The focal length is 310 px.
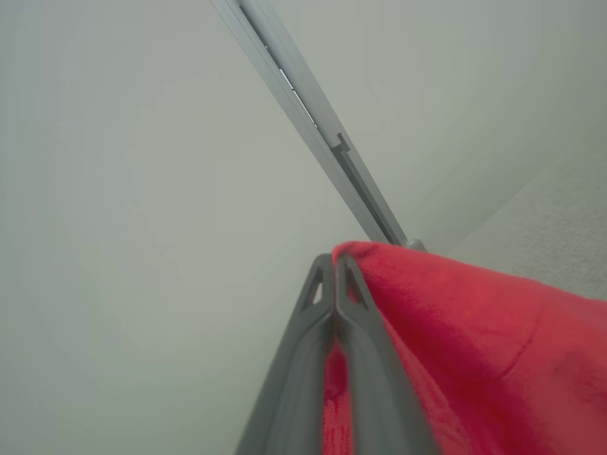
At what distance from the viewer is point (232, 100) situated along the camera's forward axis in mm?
474

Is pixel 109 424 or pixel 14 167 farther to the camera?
pixel 109 424

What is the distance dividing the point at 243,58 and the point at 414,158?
34.3 centimetres

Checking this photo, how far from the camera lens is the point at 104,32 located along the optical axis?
41.4 cm

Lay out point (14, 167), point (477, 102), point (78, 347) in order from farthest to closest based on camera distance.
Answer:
point (477, 102) > point (78, 347) > point (14, 167)

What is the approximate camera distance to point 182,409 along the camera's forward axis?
0.55 m

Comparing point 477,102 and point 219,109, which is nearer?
point 219,109

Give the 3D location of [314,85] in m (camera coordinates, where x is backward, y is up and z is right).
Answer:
(-0.509, 0.234, 0.019)

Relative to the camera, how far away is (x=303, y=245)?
1.802ft

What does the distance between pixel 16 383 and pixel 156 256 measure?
257mm

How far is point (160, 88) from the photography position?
0.45 m

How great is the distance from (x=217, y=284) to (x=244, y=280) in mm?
41

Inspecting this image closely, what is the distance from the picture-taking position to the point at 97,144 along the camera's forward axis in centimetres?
43.8

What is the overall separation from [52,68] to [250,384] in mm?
555

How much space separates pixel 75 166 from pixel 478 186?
69.8cm

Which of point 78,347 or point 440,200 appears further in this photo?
point 440,200

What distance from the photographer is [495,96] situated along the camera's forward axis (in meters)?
0.58

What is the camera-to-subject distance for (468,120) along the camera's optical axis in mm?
583

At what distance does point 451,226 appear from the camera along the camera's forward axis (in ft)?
2.08

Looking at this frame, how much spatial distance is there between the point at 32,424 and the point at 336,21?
2.517 feet

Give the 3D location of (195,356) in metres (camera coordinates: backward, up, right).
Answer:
(-0.533, -0.210, -0.173)

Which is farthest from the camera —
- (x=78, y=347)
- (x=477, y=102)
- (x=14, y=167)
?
(x=477, y=102)

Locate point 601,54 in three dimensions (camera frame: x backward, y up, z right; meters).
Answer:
(-0.613, 0.404, 0.687)
